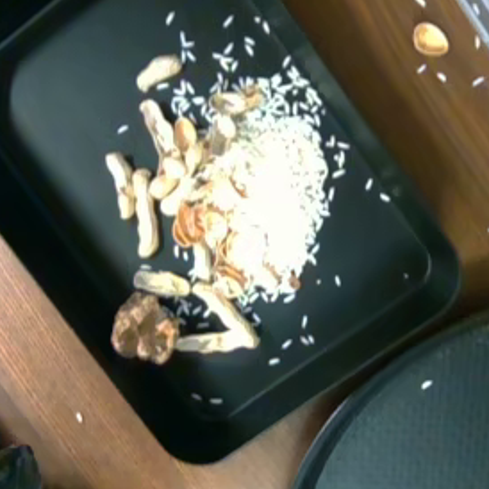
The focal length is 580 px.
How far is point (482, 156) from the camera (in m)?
0.325
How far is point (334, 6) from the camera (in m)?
0.319
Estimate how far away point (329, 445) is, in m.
0.340
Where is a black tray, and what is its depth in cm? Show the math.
Pixel: (15, 70)
Edge pixels: (31, 272), (321, 64)
Apparent size = √((321 - 31)² + (272 - 64)²) = 357 px
True size ≈ 19.3 cm
Depth = focal length × true size / apparent size = 580 × 19.3 / 357 = 31.4 cm
